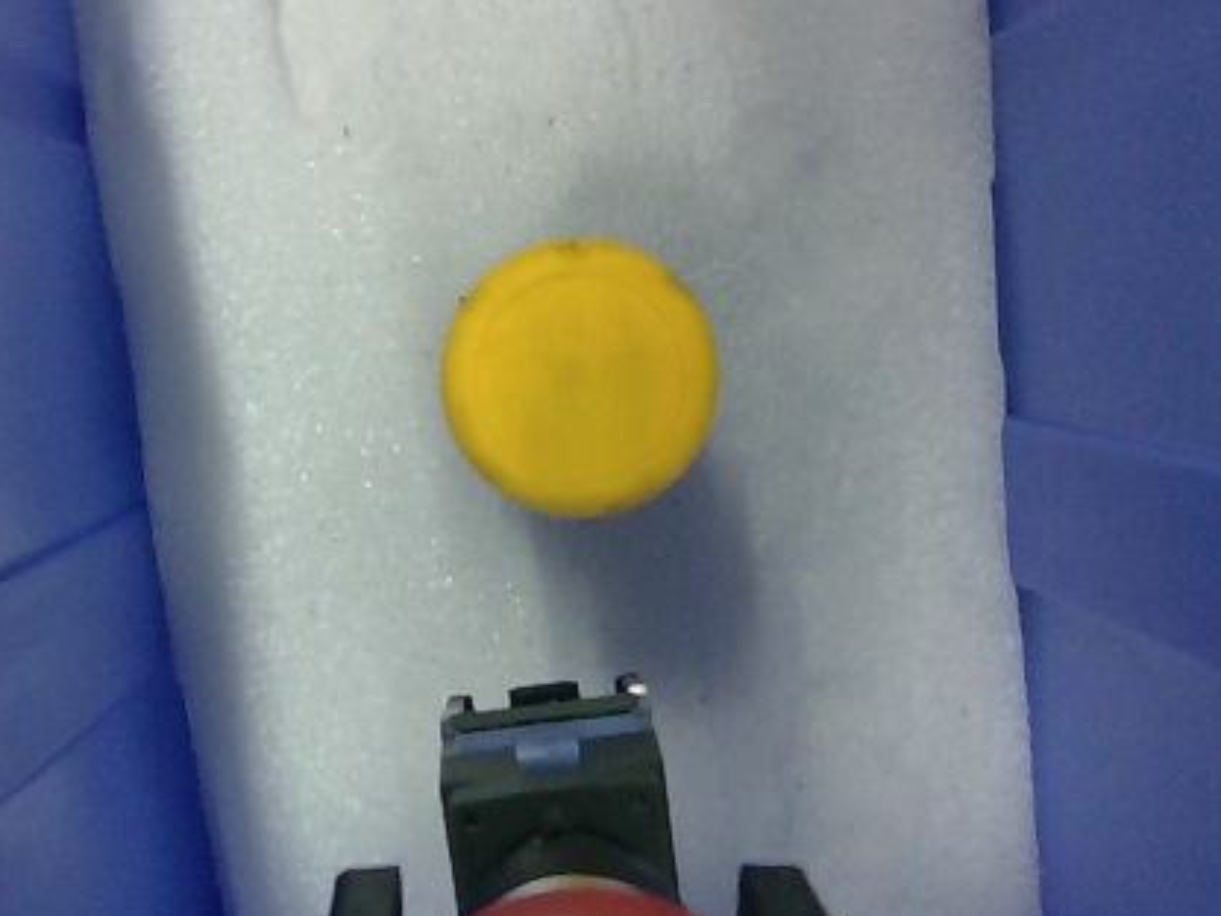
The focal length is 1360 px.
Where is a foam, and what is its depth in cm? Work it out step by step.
Position in the image: (418, 22)
Edge pixels: (142, 415), (1000, 364)
Apparent span = sqrt((1000 - 142)**2 + (415 - 364)**2) = 860 px
Real span ~ 16.7 cm
Distance from the camera = focal length * real span / apparent span = 1360 * 16.7 / 860 = 26.4 cm
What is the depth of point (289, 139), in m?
0.263
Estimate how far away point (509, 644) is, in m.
0.272
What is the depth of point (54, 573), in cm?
22.4
